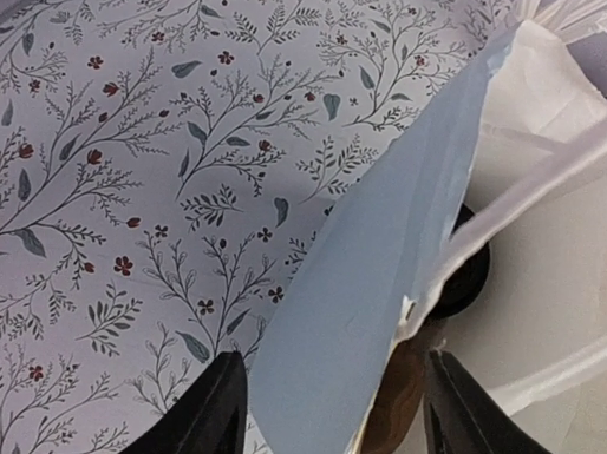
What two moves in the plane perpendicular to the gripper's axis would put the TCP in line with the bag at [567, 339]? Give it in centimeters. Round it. right 13 / down 8
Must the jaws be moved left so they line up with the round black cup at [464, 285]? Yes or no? no
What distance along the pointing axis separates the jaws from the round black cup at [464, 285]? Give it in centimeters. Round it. 13
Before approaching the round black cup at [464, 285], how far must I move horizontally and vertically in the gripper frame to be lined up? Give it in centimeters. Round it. right 9 / down 9
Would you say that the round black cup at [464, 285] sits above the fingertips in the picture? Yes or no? yes
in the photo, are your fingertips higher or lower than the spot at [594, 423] higher
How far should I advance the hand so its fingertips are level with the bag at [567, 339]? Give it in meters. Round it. 0.06
